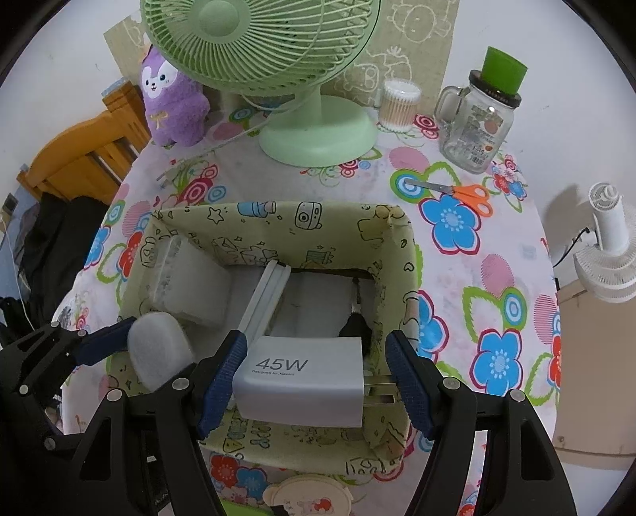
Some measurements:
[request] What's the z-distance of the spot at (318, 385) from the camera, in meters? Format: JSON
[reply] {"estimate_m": 0.091}
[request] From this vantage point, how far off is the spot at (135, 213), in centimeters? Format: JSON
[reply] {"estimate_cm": 29.6}
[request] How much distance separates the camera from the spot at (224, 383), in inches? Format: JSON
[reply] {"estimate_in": 3.4}
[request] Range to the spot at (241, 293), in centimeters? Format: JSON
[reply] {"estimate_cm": 22.9}
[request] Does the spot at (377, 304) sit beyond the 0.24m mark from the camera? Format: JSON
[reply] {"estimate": false}
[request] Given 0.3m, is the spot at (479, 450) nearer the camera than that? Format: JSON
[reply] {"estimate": true}
